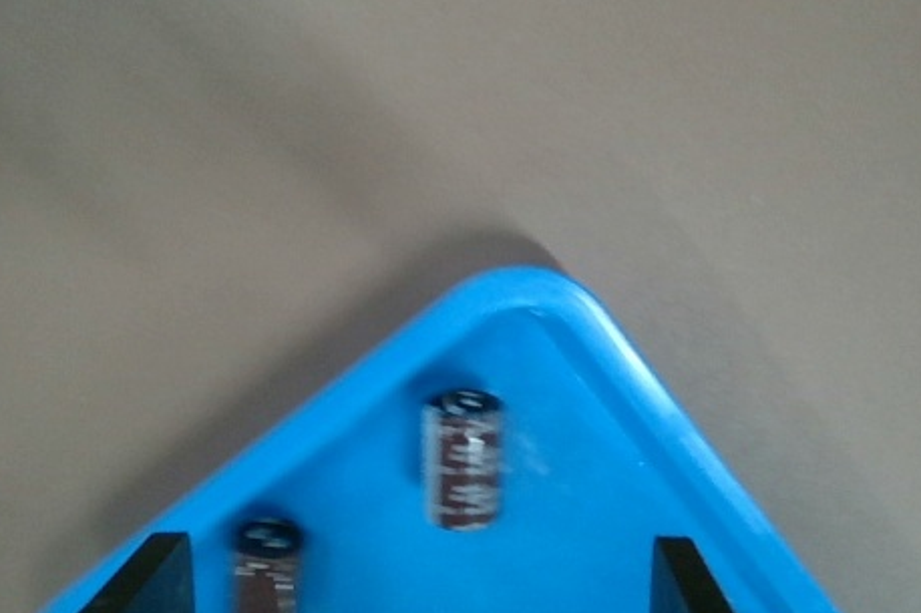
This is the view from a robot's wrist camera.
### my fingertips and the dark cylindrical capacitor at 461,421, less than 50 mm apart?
No.

